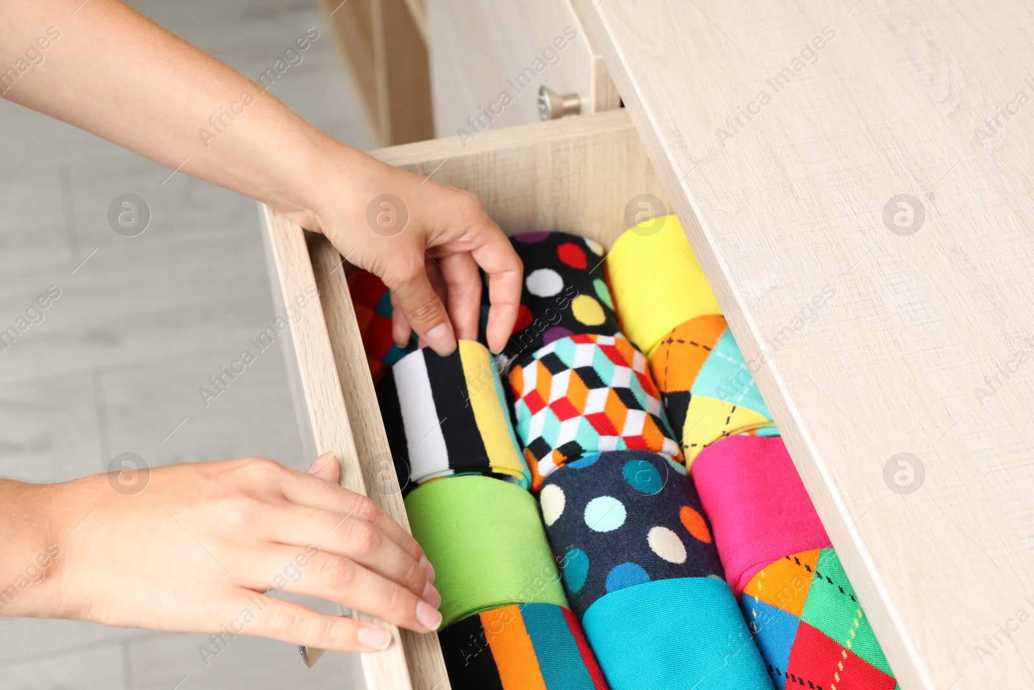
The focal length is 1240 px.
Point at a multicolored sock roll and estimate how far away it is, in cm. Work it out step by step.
Pixel: (625, 524)
Edge pixels: (543, 515), (711, 534)
Span in the image = √((711 - 543)² + (534 - 515)²) = 169 px
Physical span ≈ 8.5 cm
Distance from the camera = focal length · physical span / span in the image = 1240 · 8.5 / 169 = 62.4 cm
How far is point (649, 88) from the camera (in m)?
0.607
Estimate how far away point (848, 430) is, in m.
0.516
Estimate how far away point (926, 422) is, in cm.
51.5
